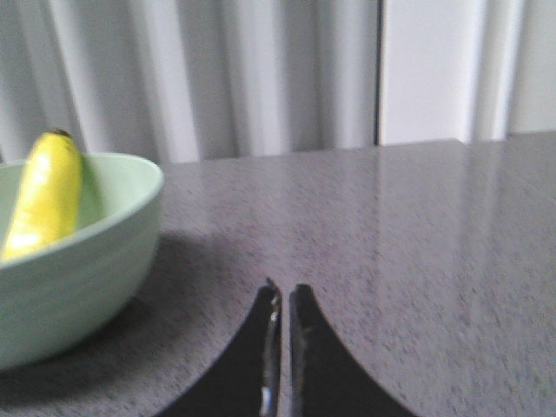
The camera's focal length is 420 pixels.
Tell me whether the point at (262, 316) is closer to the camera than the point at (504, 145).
yes
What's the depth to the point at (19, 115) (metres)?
about 0.63 m
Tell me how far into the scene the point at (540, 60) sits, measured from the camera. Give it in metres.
about 0.60 m
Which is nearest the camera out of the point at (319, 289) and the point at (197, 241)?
the point at (319, 289)
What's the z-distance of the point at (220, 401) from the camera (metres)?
about 0.07 m
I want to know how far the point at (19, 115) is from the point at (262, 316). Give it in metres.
about 0.67 m
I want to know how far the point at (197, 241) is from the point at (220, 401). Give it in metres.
about 0.34 m
